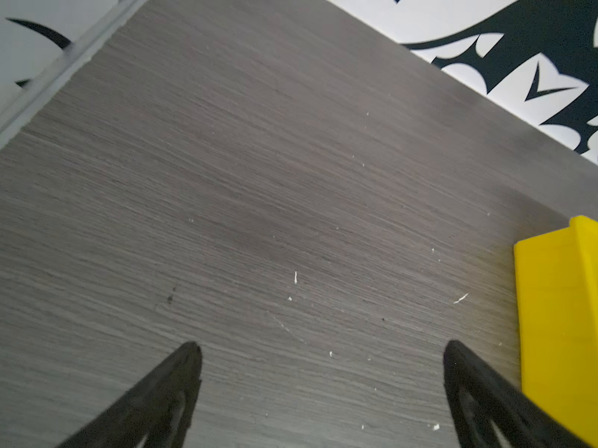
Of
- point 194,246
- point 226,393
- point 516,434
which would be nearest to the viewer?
point 516,434

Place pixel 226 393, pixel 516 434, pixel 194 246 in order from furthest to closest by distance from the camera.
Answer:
pixel 194 246
pixel 226 393
pixel 516 434

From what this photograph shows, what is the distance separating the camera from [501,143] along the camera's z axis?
0.378 meters

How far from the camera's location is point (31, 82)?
24.8cm

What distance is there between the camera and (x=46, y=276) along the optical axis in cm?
18.6

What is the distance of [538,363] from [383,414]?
0.576ft

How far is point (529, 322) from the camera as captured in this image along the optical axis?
0.860ft

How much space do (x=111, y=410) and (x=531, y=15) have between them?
0.564 m

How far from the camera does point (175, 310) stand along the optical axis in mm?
197

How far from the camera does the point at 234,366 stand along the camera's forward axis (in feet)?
0.639

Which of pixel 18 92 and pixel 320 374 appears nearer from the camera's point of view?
pixel 320 374

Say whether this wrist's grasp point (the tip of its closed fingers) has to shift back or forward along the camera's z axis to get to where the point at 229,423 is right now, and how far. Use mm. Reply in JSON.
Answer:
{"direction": "forward", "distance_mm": 88}

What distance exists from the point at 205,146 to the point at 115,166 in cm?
7.3

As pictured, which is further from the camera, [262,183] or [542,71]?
[542,71]

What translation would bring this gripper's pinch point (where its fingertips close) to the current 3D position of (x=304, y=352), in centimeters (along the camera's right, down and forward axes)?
(0.0, 5.0, 11.4)

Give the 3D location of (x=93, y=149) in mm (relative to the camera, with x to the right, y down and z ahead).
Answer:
(-173, -60, 222)

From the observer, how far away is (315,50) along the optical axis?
33.4cm

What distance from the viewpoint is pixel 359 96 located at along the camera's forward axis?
1.072 feet

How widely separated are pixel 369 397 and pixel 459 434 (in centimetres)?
14.6

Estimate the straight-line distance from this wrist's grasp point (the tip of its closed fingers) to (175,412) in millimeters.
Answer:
47

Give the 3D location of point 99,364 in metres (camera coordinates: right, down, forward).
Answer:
(-0.132, 0.087, 0.177)

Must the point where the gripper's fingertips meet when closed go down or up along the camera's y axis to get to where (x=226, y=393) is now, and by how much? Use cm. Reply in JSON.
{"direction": "down", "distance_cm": 6.6}

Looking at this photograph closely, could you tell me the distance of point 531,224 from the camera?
13.18 inches

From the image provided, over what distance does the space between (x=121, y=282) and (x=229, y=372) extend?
10.1 cm

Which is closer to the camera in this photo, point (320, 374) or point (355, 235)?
point (320, 374)

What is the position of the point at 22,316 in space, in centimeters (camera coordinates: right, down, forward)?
(-17.9, 5.6, 17.6)

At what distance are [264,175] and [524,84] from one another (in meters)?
0.478
